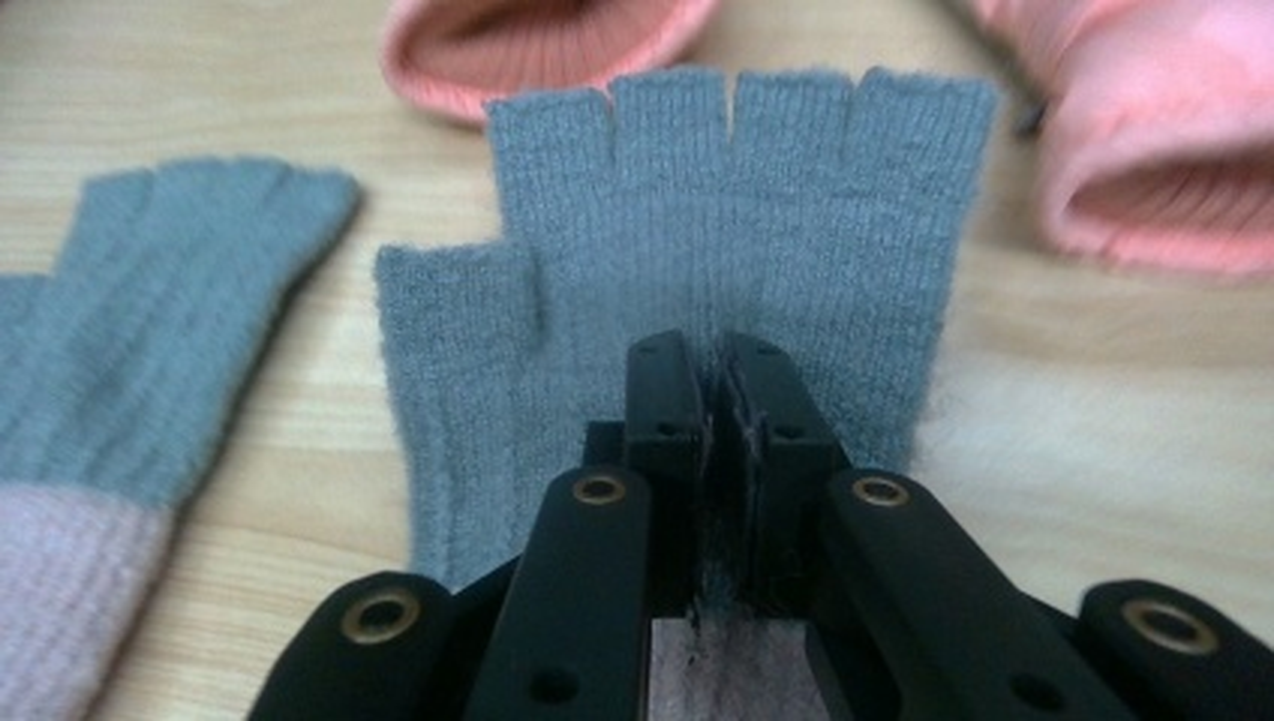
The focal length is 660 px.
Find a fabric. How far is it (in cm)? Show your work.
Pixel: (767, 229)
Endpoints: (384, 353), (947, 277)
Size in pixels = √((947 - 384)² + (353 - 277)²) = 568 px
Real size ≈ 8.9 cm
Distance from the camera = focal length × real size / size in pixels = 660 × 8.9 / 568 = 10.3 cm
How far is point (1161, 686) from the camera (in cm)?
4.9
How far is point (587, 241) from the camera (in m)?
0.104
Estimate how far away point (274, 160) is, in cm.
19.1
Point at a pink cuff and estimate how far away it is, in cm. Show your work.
Pixel: (470, 52)
Endpoints: (383, 61), (671, 61)
Size in pixels = 671 - 383 = 288 px
Real size ≈ 7.9 cm
Distance from the camera = focal length × real size / size in pixels = 660 × 7.9 / 288 = 18.1 cm
